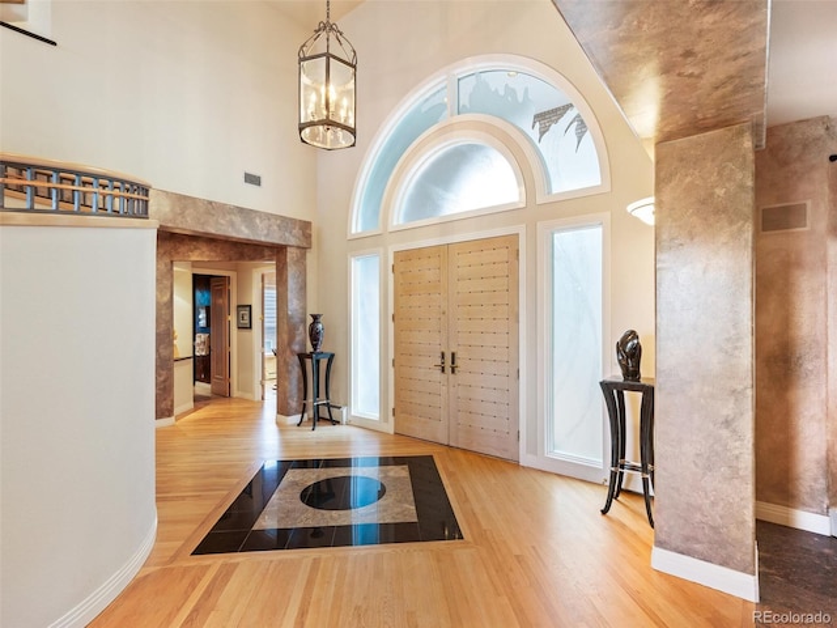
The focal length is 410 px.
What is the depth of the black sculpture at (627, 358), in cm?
309.2
